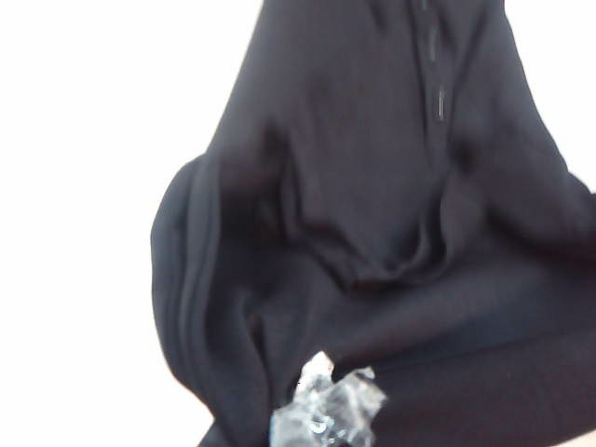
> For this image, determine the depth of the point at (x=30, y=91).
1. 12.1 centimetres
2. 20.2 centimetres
2. 20.2 centimetres
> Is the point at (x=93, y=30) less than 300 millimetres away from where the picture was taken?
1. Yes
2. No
1. Yes
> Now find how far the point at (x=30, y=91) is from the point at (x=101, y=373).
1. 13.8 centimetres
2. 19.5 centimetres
1. 13.8 centimetres
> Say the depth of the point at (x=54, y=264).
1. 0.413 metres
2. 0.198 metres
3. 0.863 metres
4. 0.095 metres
2. 0.198 metres
